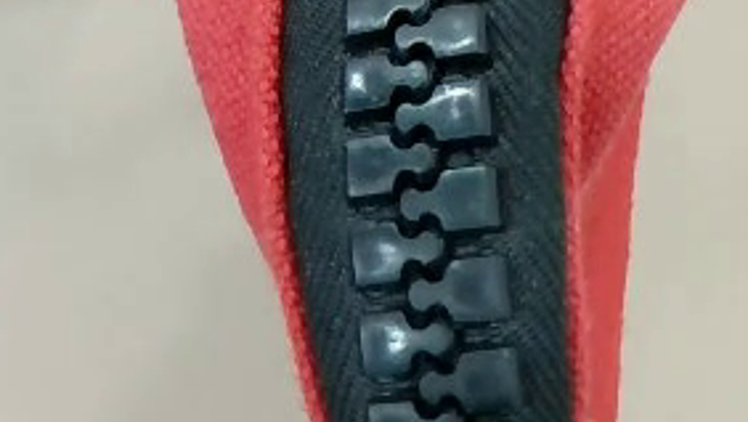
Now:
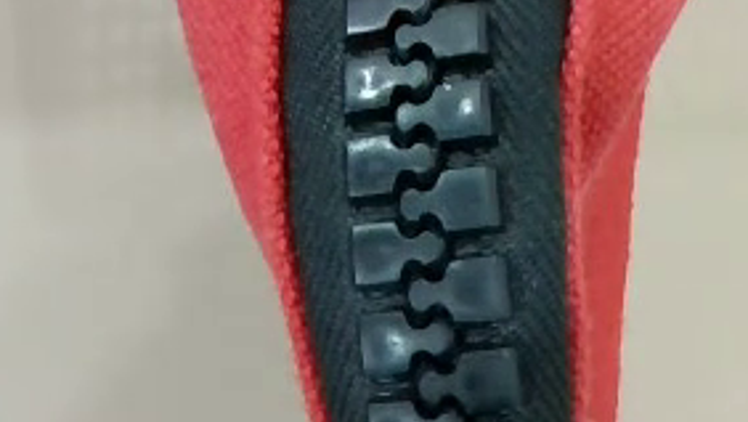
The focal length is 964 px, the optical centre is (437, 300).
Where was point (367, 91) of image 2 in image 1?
moved
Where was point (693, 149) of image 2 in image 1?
out of view
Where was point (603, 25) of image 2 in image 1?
on the gripper
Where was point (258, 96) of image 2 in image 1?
on the gripper
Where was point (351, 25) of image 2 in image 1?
on the gripper
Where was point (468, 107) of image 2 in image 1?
moved
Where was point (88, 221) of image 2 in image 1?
out of view
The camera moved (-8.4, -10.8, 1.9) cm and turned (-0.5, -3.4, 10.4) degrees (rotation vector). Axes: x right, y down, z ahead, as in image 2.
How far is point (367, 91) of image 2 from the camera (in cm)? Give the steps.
Same point in image 1: it moved, so can't triangulate
Estimated depth ≈ 7.6 cm
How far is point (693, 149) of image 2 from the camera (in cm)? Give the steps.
Same point in image 1: out of view, so can't triangulate
Estimated depth ≈ 36.1 cm
